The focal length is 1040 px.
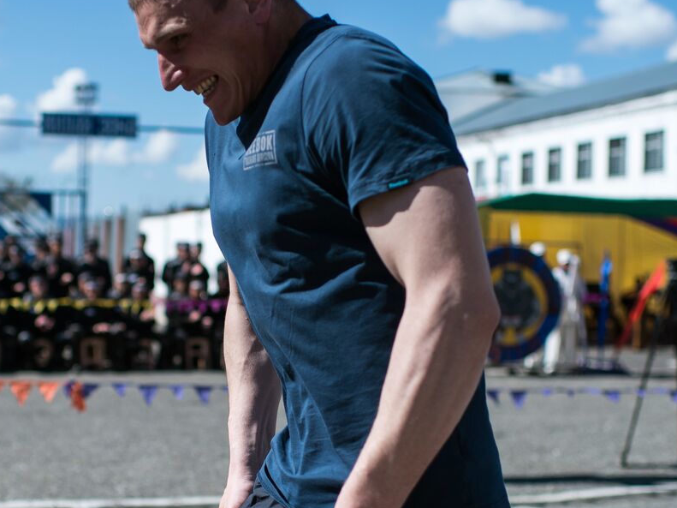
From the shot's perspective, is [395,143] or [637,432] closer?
[395,143]

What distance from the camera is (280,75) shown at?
1843mm

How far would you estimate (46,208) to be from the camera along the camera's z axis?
24.1 metres

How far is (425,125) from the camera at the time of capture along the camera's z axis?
1578mm

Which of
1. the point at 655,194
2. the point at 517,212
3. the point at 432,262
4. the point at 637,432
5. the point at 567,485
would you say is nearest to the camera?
the point at 432,262

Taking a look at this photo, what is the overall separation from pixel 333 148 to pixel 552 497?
5.24 metres

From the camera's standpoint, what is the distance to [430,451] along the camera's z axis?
5.11ft

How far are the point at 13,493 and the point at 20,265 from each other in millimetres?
10405

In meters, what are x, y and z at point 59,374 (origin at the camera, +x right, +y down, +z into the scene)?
(-3.98, 1.72, 14.55)

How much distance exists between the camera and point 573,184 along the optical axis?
43.4m

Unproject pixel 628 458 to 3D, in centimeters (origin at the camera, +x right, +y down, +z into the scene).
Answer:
(223, 157, 801)

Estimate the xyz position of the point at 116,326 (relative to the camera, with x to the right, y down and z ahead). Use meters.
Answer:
(-3.30, 1.08, 15.26)

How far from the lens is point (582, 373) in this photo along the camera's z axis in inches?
647

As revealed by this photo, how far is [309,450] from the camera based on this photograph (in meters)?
1.86

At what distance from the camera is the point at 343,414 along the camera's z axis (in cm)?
178

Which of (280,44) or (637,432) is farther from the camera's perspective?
(637,432)

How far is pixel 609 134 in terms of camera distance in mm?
41574

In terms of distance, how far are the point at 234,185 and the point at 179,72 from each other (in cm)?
23

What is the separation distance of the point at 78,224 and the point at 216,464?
18074mm

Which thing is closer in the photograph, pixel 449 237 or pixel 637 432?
pixel 449 237

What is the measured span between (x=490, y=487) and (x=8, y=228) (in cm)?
2360

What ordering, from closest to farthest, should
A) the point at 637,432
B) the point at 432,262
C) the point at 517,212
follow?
the point at 432,262 < the point at 637,432 < the point at 517,212

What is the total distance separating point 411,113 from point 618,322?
71.5 feet
